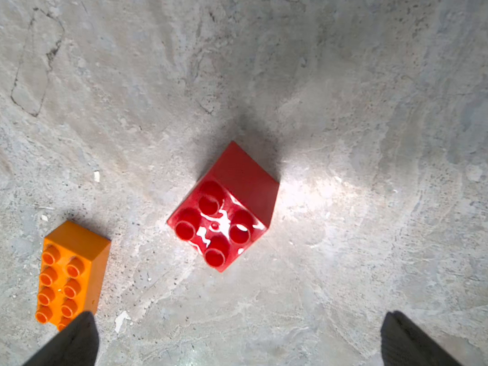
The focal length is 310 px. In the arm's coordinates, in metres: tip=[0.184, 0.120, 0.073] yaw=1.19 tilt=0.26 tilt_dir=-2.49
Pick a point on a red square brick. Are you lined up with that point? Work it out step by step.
Red square brick: pixel (224, 212)
Where the gripper would land: (268, 212)
Error right in the image: about -0.014 m
Error up in the image: about 0.017 m
Image right, in the arm's axes = (cos(yaw), sin(yaw)) = (cos(1.19), sin(1.19)) = (0.372, 0.928)
Image up, in the arm's axes = (-sin(yaw), cos(yaw)) = (-0.928, 0.372)
Move = error right * image right + error up * image up = -0.014 * (0.372, 0.928) + 0.017 * (-0.928, 0.372) = (-0.021, -0.007) m
Goal = tip + move = (0.184, 0.120) + (-0.021, -0.007) = (0.163, 0.113) m
Distance to move = sqrt((-0.021)^2 + (-0.007)^2) = 0.022 m
Lined up (within 0.02 m)? 0.022 >= 0.02, so no
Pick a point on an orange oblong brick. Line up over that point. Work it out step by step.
Orange oblong brick: pixel (69, 273)
Where the gripper would land: (268, 212)
Error right in the image: about -0.114 m
Error up in the image: about -0.043 m
Image right, in the arm's axes = (cos(yaw), sin(yaw)) = (cos(1.19), sin(1.19)) = (0.372, 0.928)
Image up, in the arm's axes = (-sin(yaw), cos(yaw)) = (-0.928, 0.372)
Move = error right * image right + error up * image up = -0.114 * (0.372, 0.928) + (-0.043) * (-0.928, 0.372) = (-0.003, -0.122) m
Goal = tip + move = (0.184, 0.120) + (-0.003, -0.122) = (0.181, -0.002) m
Distance to move = sqrt((-0.003)^2 + (-0.122)^2) = 0.122 m
Lined up before the move (within 0.02 m)? 0.122 >= 0.02, so no
